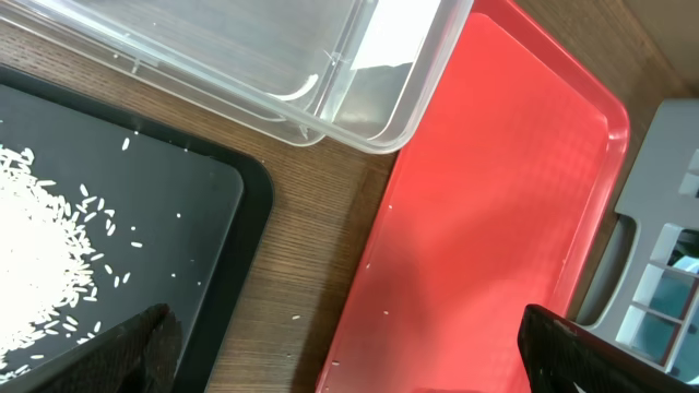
How far away from the viewer does the spot at pixel (555, 169) sit in m?
Answer: 0.374
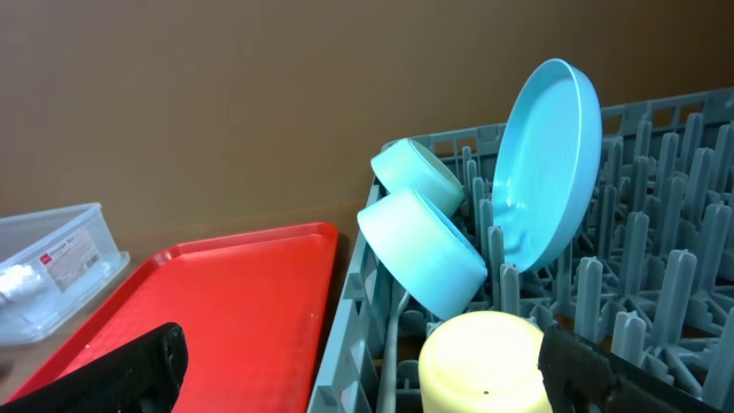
How far away from the viewer does the spot at pixel (359, 100) sit in m?
Answer: 0.573
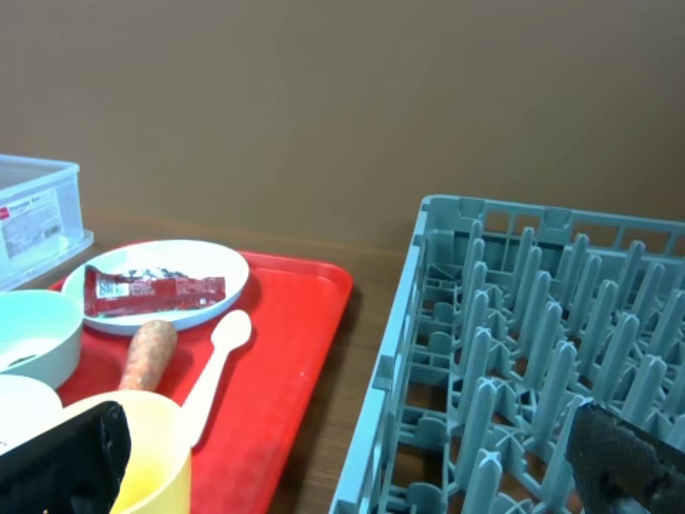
How far away from the viewer does the spot at pixel (219, 29) sit in m?
Answer: 0.572
